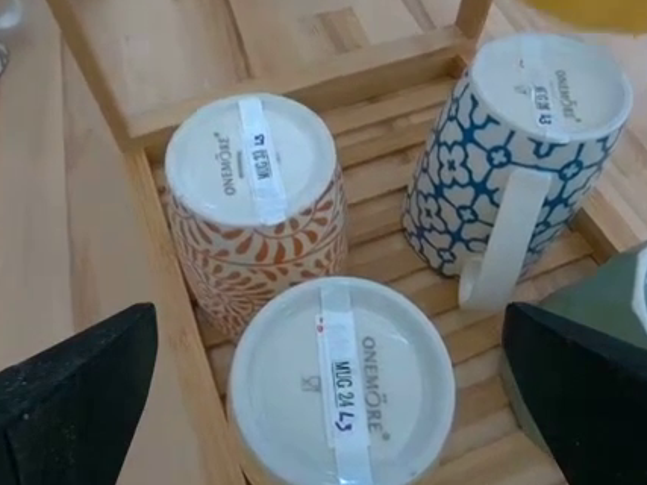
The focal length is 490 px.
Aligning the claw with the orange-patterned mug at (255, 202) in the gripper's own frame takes 2 cm to the left and 1 cm up.
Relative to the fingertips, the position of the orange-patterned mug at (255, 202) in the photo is higher.
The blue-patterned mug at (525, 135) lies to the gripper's right.
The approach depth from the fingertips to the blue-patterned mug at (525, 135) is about 10 cm.
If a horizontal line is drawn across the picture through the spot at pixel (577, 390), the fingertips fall above it.
